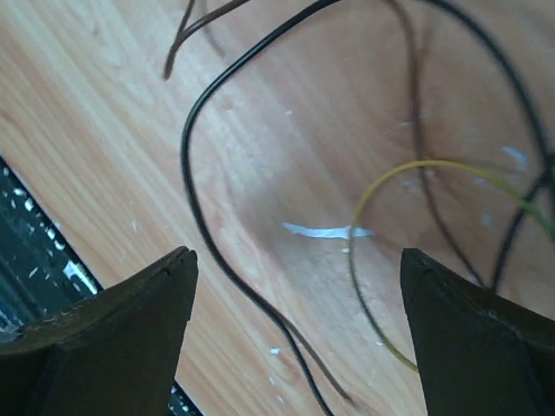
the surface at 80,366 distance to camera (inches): 2.9
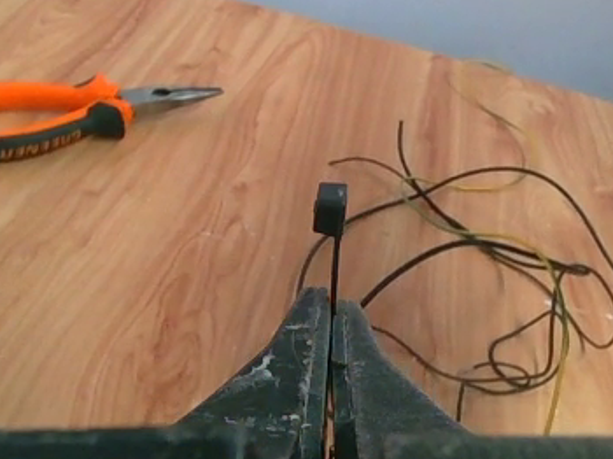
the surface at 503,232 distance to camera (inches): 16.6
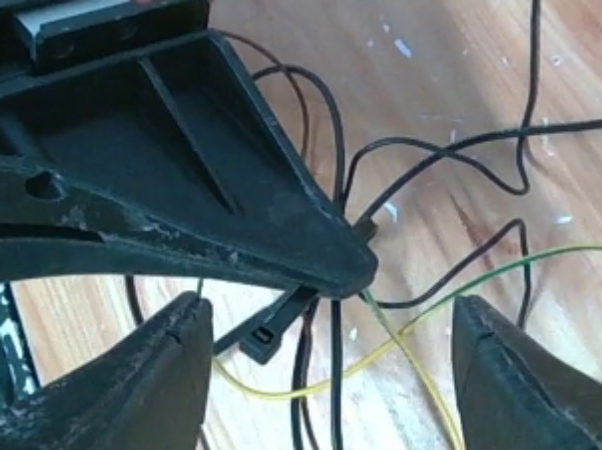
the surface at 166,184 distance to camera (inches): 7.6
